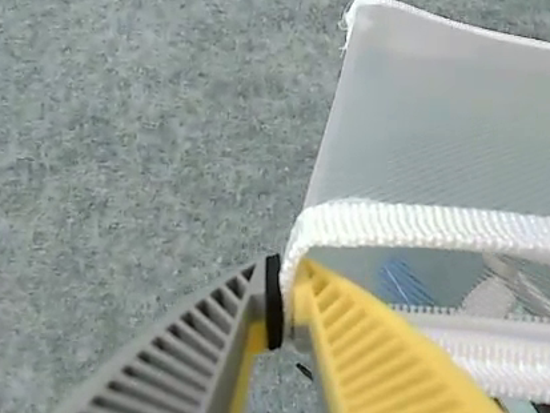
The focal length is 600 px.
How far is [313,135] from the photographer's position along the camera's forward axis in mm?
274

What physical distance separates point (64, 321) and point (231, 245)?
7.3 cm

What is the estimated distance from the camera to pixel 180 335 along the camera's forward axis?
105 millimetres

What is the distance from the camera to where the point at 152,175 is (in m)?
0.267

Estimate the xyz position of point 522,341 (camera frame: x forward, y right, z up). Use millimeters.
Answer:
(119, 49, -27)

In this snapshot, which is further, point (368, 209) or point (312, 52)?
point (312, 52)

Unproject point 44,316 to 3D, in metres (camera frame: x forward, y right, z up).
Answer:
(0.255, -0.093, -0.044)

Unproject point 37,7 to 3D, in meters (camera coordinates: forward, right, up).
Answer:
(0.281, -0.109, 0.092)

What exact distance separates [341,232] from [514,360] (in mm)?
42

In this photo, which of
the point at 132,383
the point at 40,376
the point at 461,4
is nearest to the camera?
the point at 132,383

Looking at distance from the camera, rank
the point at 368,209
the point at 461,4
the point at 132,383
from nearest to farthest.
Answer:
the point at 132,383 < the point at 368,209 < the point at 461,4

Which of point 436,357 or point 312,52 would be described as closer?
point 436,357

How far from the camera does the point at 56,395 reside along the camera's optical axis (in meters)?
0.249

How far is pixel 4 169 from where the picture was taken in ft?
0.873

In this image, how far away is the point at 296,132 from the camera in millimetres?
274

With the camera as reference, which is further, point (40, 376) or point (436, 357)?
point (40, 376)

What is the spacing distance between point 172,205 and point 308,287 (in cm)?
15.7

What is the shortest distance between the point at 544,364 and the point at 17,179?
0.735 feet

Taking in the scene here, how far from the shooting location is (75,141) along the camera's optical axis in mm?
269

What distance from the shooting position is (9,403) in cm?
24.8

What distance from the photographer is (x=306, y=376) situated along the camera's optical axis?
253mm

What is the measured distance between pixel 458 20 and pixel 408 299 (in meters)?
0.138
